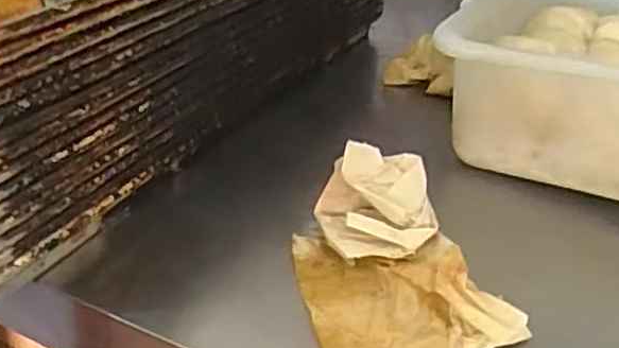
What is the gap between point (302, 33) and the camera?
0.62 metres

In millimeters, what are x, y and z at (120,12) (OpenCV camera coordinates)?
(-102, -87, 387)

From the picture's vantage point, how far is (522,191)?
519mm

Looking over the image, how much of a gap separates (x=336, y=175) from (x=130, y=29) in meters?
0.15

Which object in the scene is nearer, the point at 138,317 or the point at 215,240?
the point at 138,317

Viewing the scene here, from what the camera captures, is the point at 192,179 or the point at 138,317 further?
the point at 192,179

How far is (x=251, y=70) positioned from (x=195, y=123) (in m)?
0.08

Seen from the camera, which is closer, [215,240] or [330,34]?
[215,240]

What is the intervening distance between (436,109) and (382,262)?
28.5cm

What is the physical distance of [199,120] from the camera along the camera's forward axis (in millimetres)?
496

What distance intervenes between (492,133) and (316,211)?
133 millimetres

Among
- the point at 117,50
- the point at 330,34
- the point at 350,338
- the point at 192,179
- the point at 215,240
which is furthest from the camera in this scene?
the point at 330,34

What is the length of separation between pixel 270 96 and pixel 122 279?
23.6cm

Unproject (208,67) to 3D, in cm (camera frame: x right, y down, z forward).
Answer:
(-7.0, -7.2, 49.4)

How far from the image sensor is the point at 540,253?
19.44 inches

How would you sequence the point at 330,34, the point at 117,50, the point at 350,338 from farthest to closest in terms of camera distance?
the point at 330,34 > the point at 117,50 > the point at 350,338

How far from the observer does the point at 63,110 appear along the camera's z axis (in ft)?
1.20

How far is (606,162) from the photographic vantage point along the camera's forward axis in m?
0.46

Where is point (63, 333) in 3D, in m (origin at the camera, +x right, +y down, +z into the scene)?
(-0.142, 0.092, 0.398)

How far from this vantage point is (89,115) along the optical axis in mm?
384

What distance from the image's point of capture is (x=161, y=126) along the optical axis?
452 mm

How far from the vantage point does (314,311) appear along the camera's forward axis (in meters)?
0.37

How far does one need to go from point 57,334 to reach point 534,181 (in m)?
0.33
